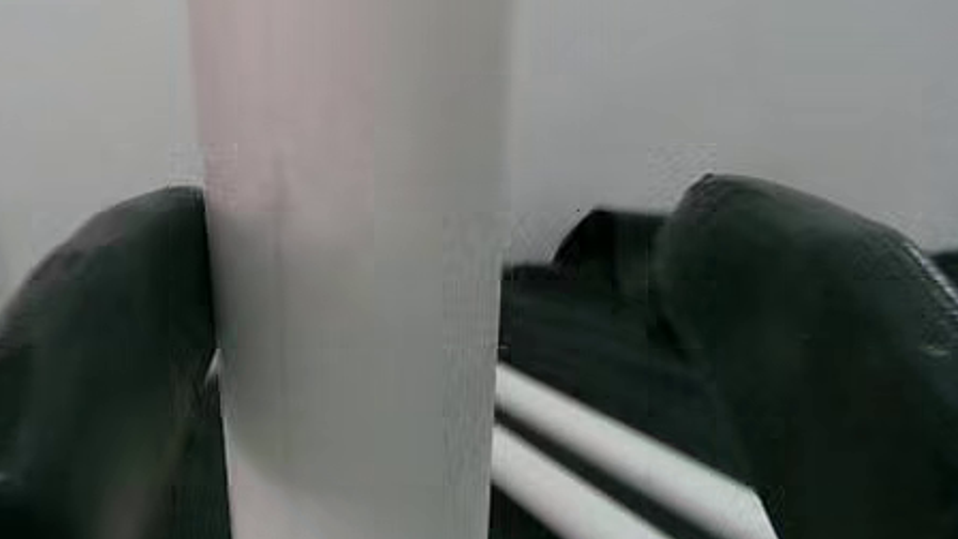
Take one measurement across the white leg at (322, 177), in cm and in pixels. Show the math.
Physical size ~ 3.1 cm
Edge pixels: (206, 177), (503, 177)
Apparent size = 503 - 206 = 297 px
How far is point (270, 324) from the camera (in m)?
0.087
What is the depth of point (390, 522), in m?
0.092
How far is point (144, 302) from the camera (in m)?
0.077
